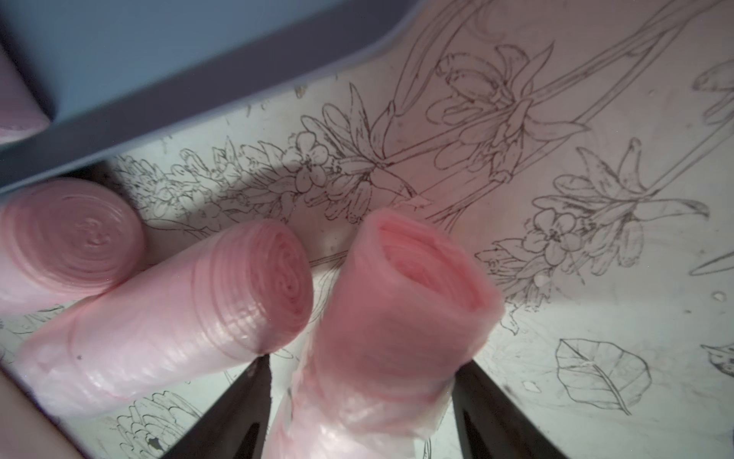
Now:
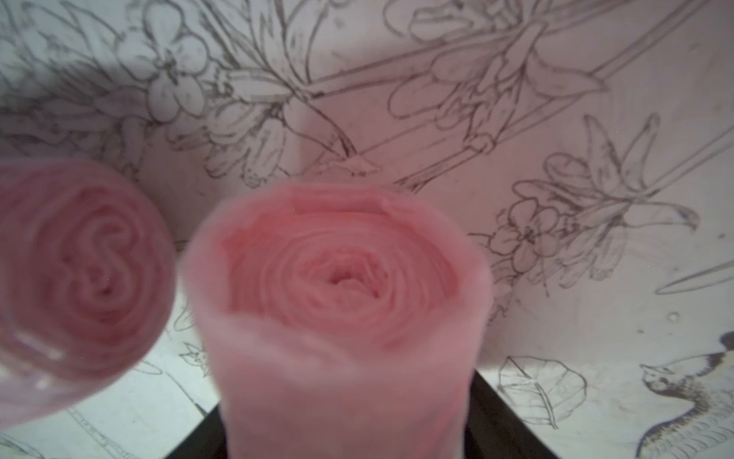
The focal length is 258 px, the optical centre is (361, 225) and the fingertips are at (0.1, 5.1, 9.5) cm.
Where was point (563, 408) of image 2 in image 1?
[630, 391]
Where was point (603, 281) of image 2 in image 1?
[632, 267]
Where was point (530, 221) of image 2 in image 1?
[552, 225]
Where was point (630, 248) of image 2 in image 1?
[650, 238]
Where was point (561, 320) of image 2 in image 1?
[602, 304]
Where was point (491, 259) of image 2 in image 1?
[527, 257]
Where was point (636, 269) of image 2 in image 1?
[662, 254]
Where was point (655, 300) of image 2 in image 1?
[691, 281]
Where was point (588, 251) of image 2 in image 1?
[610, 243]
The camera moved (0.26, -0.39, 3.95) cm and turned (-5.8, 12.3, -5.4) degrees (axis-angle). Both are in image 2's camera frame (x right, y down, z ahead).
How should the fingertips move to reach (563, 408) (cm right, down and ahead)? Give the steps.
Same point in image 1: (630, 391)
Lens distortion: small
Corrected for the turn = (630, 391) rotated by (5.8, -12.3, 5.4) degrees = (513, 351)
Shift in y = 351 - 408 = -57 px
Pixels from centre = 351 - 225 = 126 px
Depth = (focal length × move down - pixels from centre × move ahead) / shift = (258 × (-0.39) - 126 × 3.95) / (-57) = (-100.62 - 497.7) / (-57) = -598.32 / (-57) = 10.5 cm
Right of the camera ≈ 8.3 cm
Down from the camera ≈ 6.9 cm
From the fingertips = (right, down, depth) - fingertips = (8.3, 6.9, 10.5) - (0.1, 5.1, 9.5) = (8.2, 1.8, 1.0) cm
Between the fingers? no
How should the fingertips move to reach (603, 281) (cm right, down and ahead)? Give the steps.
Same point in image 1: (632, 267)
Lens distortion: small
Corrected for the turn = (632, 267) rotated by (5.8, -12.3, 5.4) degrees = (530, 254)
Shift in x = 530 - 603 = -73 px
Pixels from centre = 530 - 361 = 169 px
Depth = (focal length × move right - pixels from centre × move ahead) / shift = (258 × 0.26 - 169 × 3.95) / (-73) = (67.08 - 667.55) / (-73) = -600.47 / (-73) = 8.2 cm
Right of the camera = (x - centre x) × depth / focal length = (603 - 361) × 8.2 / 258 = 7.7 cm
Down from the camera = (y - centre y) × depth / focal length = (281 - 225) × 8.2 / 258 = 1.8 cm
From the fingertips = (right, down, depth) - fingertips = (7.7, 1.8, 8.2) - (0.1, 5.1, 9.5) = (7.6, -3.3, -1.3) cm
Between the fingers? no
